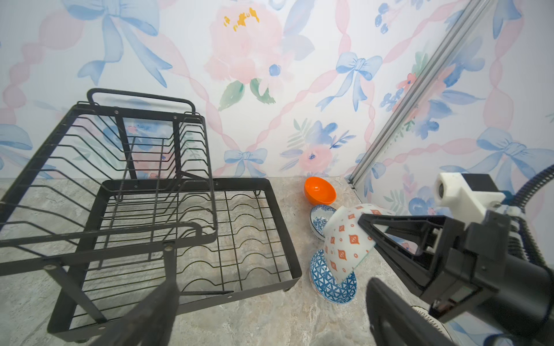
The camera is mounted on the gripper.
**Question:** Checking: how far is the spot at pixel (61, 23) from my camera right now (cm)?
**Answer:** 33.3 centimetres.

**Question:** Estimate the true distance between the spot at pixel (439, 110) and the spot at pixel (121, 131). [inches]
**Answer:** 32.9 inches.

